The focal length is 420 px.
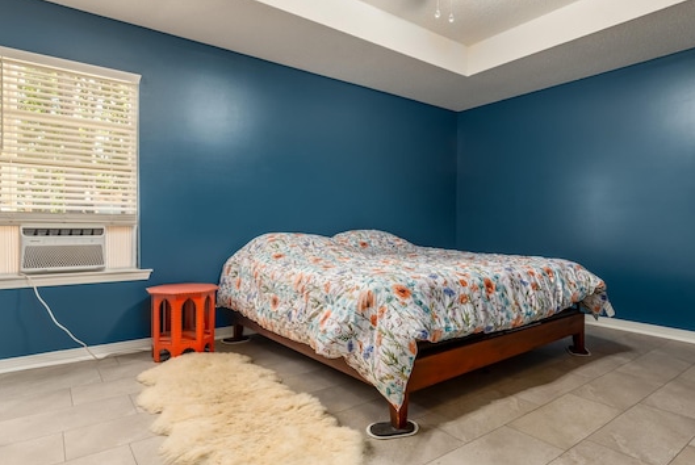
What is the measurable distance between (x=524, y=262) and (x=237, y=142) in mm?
2505

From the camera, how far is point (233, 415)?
6.57 ft

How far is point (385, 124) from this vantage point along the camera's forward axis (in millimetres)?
4580

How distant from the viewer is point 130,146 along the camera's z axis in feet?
10.4

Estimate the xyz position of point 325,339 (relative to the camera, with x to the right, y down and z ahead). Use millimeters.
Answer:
(-105, 523, 2040)

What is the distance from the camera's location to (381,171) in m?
4.56

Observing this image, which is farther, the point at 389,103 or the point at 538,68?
the point at 389,103

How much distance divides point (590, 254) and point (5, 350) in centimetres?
473

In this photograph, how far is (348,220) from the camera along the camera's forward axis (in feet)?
14.1

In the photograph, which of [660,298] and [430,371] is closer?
[430,371]

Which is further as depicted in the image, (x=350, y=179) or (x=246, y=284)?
(x=350, y=179)

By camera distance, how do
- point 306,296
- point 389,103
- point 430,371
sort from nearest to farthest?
point 430,371 < point 306,296 < point 389,103

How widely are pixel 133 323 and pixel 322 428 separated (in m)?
2.00

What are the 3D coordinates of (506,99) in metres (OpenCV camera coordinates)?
(1.82, -1.53, 4.66)

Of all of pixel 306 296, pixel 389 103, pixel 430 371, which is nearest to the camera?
pixel 430 371

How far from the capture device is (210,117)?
11.4 feet

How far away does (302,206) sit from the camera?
13.0 feet

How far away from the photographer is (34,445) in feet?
5.99

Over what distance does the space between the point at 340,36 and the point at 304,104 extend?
90cm

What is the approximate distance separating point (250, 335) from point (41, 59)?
2.43m

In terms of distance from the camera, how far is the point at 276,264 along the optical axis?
2909 millimetres

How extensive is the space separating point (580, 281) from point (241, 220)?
2.71 metres

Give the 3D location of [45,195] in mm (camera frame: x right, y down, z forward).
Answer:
(-1991, -247, 2885)
